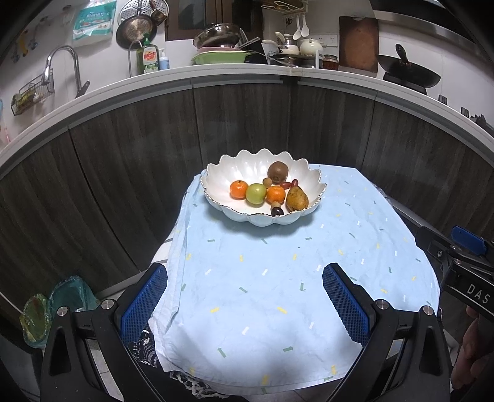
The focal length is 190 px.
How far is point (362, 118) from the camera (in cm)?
50.4
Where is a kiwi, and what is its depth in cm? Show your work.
Location: (278, 170)
Opposite edges: (268, 168), (286, 177)
Size in pixels = sqrt((286 - 268)^2 + (177 - 168)^2) = 20 px
Physical size: about 5.2 cm
Distance from the camera = focal length * physical size / size in pixels = 190 * 5.2 / 20 = 49.4 cm
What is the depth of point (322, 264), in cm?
31.3
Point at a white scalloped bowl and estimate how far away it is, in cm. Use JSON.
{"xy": [249, 168], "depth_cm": 52.7}
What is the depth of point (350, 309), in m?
0.071
